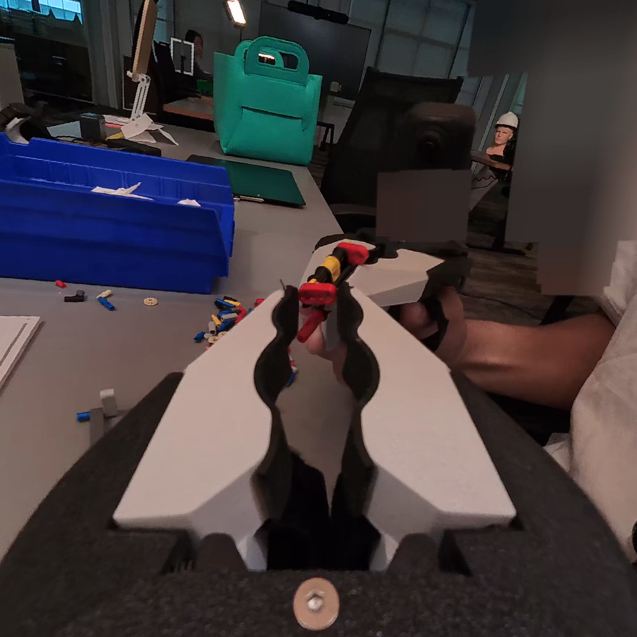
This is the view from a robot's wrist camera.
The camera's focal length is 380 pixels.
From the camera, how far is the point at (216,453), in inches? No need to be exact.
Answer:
3 in
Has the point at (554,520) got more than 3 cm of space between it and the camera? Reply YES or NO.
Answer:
YES
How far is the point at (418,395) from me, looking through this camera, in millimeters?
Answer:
88 mm
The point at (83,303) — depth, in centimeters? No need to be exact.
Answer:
39 cm
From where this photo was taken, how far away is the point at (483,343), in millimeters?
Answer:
366 mm
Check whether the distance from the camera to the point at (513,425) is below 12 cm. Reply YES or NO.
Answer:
YES
